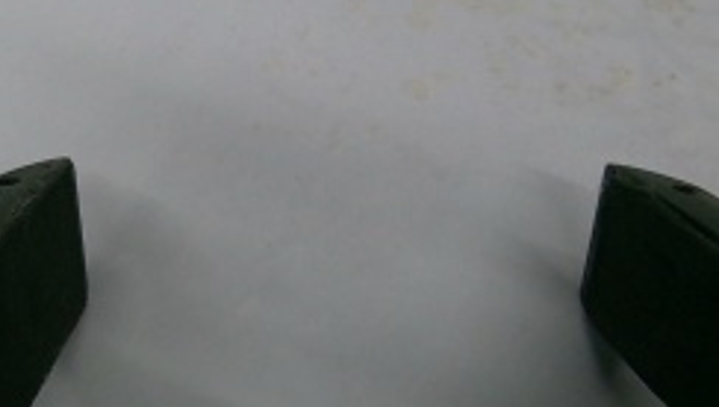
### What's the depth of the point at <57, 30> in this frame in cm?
11.8

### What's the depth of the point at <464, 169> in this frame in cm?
11.6

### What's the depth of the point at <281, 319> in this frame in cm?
10.0

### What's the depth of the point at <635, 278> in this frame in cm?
8.5

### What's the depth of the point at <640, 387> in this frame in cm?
10.3

